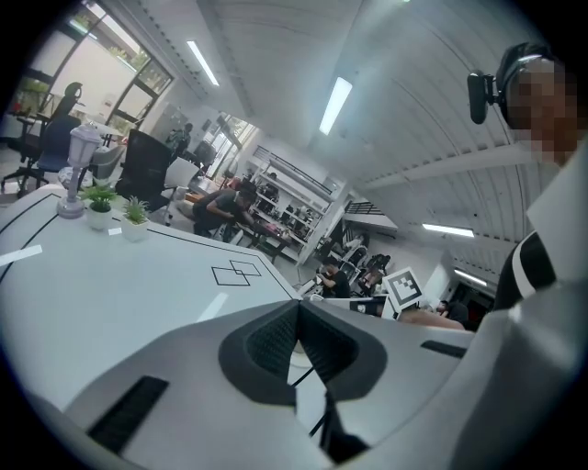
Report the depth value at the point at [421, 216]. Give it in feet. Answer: I'd say 9.4ft.
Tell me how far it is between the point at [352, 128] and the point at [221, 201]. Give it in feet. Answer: 8.0ft or so.
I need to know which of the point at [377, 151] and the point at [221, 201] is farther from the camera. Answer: Probably the point at [377, 151].
